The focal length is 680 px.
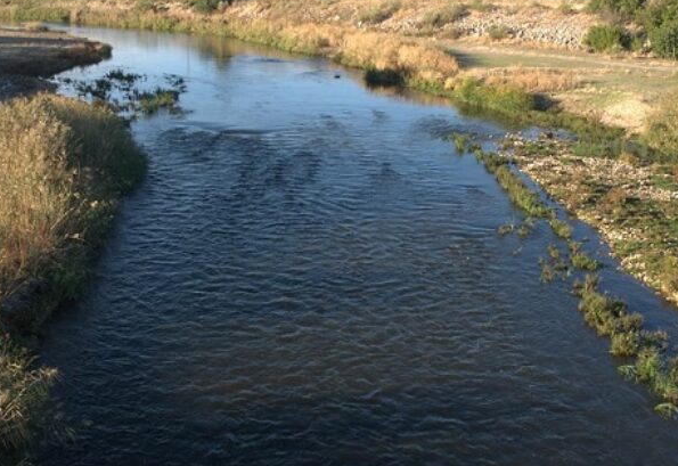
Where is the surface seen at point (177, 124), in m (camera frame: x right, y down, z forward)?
(-8.86, -5.93, 36.84)

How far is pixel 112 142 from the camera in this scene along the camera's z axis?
84.8 ft

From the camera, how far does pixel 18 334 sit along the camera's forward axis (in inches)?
574

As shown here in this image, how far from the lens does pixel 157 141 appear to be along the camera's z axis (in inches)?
1295

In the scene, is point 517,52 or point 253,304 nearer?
point 253,304

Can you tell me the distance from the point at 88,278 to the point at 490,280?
11032 mm

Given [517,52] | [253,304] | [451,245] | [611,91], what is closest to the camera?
[253,304]

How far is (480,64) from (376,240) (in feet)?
130

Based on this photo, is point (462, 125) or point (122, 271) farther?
point (462, 125)

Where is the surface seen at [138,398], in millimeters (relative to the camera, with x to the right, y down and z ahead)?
(-3912, 3212, 13276)

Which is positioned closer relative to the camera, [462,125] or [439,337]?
[439,337]

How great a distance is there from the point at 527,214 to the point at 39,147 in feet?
54.3

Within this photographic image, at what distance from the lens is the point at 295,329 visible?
53.0 feet

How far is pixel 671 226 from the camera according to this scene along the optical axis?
22.7 m

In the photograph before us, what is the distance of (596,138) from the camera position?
117ft

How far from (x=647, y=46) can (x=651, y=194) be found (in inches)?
1533

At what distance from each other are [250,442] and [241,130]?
84.9 feet

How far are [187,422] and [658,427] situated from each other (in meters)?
9.10

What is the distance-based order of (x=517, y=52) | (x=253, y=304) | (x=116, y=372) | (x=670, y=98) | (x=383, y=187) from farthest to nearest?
1. (x=517, y=52)
2. (x=670, y=98)
3. (x=383, y=187)
4. (x=253, y=304)
5. (x=116, y=372)

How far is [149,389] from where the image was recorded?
44.5ft

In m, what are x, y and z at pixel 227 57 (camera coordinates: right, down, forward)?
(-10.69, -16.79, 64.30)

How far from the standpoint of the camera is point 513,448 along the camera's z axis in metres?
12.8

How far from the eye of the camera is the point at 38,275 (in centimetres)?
1613
